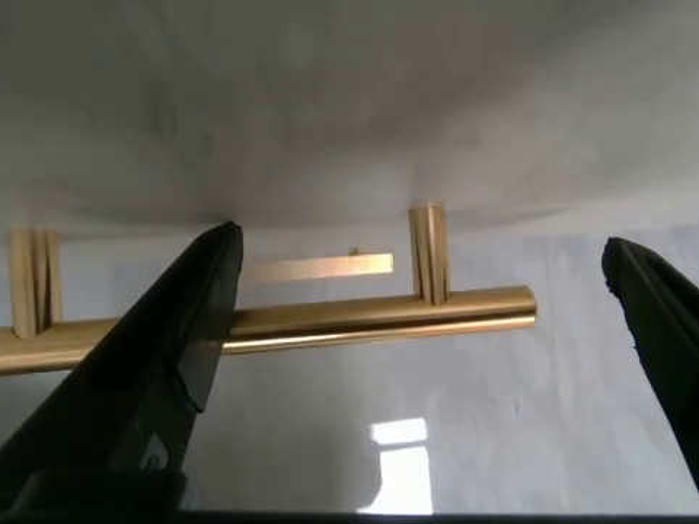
[request] Tell me the distance from the viewpoint to pixel 514,489. (in millimetres)
[reply] ~549 mm
[request] distance from camera to pixel 469,357 in millimetres?
[reply] ~545 mm
[request] Depth-wise, pixel 586,382 or pixel 8,389: which comes first?
[reply] Pixel 8,389
